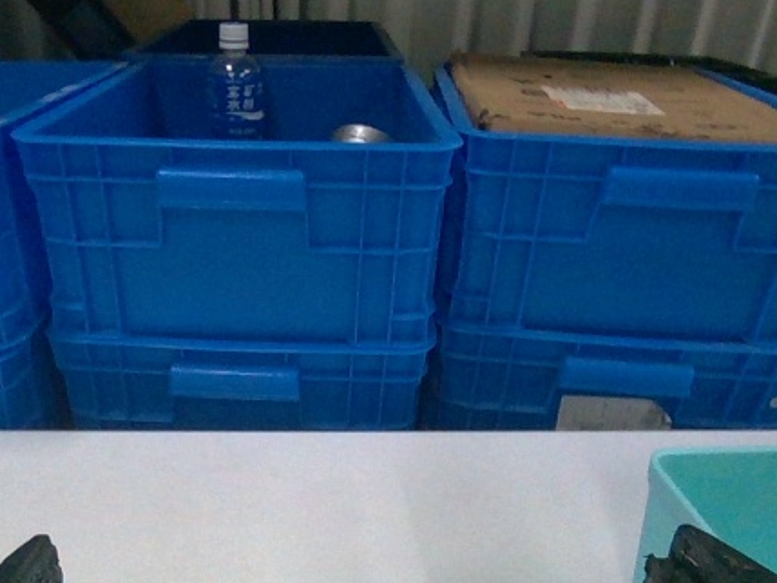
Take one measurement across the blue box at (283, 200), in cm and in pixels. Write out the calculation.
Real size: about 29.0 cm
Edges: (37, 194), (441, 204)
Size in pixels = sqrt((441 - 37)^2 + (204 - 194)^2) = 404 px
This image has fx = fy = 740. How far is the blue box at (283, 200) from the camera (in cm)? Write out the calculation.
Distance from the camera = focal length * real size / size in pixels = 740 * 29.0 / 404 = 53.1 cm
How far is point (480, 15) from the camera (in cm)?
189.9
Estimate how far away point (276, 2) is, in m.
1.820
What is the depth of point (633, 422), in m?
0.640
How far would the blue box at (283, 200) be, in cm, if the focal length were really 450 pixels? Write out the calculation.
Distance from the camera = focal length * real size / size in pixels = 450 * 29.0 / 404 = 32.3 cm
